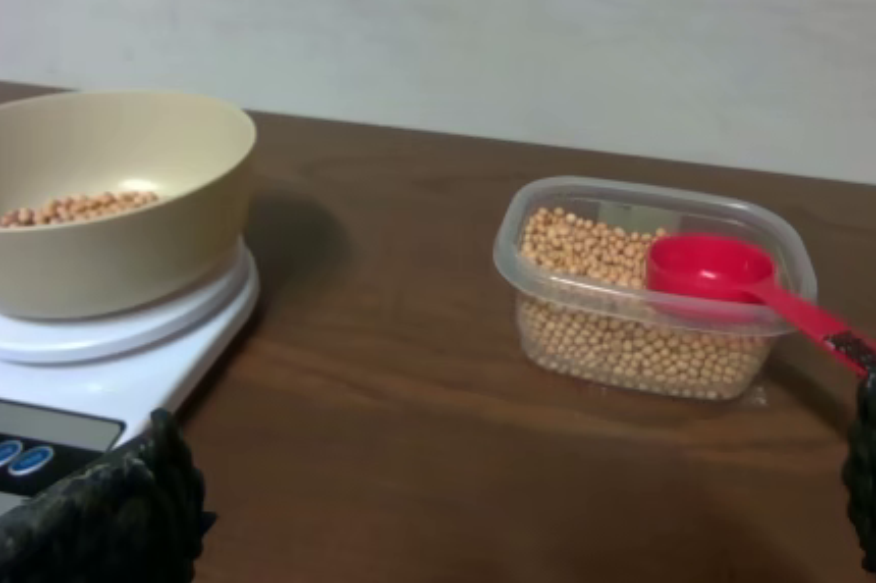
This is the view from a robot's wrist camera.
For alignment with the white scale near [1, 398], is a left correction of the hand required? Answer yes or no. Yes.
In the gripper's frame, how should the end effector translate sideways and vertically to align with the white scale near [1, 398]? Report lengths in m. Left by 0.225m, down by 0.119m.
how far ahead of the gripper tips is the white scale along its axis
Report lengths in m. ~0.161m.
